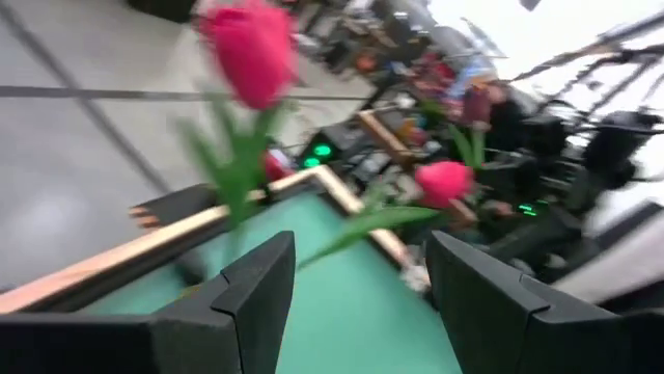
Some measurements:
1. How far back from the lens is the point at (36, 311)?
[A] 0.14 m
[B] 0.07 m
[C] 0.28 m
[C]
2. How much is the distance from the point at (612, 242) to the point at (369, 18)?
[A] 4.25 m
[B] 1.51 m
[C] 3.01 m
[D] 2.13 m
[A]
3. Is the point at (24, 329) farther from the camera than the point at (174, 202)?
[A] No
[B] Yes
[A]
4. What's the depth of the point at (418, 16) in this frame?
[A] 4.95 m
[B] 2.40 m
[A]
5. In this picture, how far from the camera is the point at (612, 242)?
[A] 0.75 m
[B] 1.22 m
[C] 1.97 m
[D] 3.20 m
[D]
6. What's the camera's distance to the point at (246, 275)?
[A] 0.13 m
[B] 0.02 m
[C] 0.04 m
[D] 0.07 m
[D]
